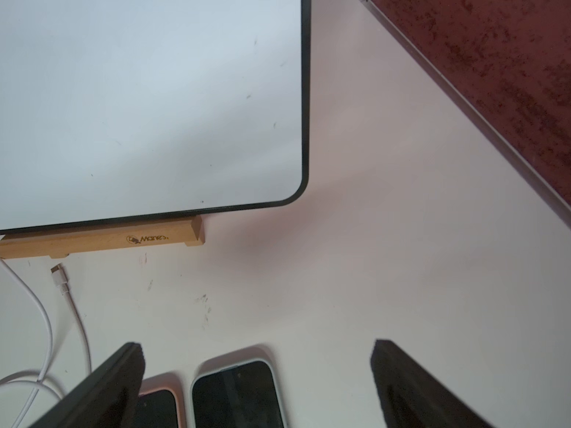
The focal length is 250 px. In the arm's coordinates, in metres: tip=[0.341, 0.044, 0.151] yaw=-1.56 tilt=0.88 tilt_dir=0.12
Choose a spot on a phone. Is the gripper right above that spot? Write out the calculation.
Phone: pixel (237, 409)
Going straight down, the gripper lands at: (277, 344)
Error right in the picture ≈ -0.033 m
Error up in the picture ≈ -0.045 m
Picture right, in the arm's axes = (cos(yaw), sin(yaw)) = (cos(-1.56), sin(-1.56)) = (0.011, -1.000)
Picture up, in the arm's axes = (-sin(yaw), cos(yaw)) = (1.000, 0.011)
Move = error right × picture right + error up × picture up = -0.033 × (0.011, -1.000) + (-0.045) × (1.000, 0.011) = (-0.045, 0.033) m
Target = tip + move = (0.341, 0.044) + (-0.045, 0.033) = (0.296, 0.077) m
Distance to move = √((-0.045)² + 0.033²) = 0.056 m
Lined up (within 0.02 m)? 0.056 ≥ 0.02, so no
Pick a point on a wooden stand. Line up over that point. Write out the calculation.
Wooden stand: pixel (56, 243)
Going straight down, the gripper lands at: (277, 344)
Error right in the picture ≈ -0.190 m
Error up in the picture ≈ 0.075 m
Picture right, in the arm's axes = (cos(yaw), sin(yaw)) = (cos(-1.56), sin(-1.56)) = (0.011, -1.000)
Picture up, in the arm's axes = (-sin(yaw), cos(yaw)) = (1.000, 0.011)
Move = error right × picture right + error up × picture up = -0.190 × (0.011, -1.000) + 0.075 × (1.000, 0.011) = (0.073, 0.191) m
Target = tip + move = (0.341, 0.044) + (0.073, 0.191) = (0.414, 0.235) m
Distance to move = √(0.073² + 0.191²) = 0.204 m
Lined up before moving (within 0.02 m)? 0.204 ≥ 0.02, so no
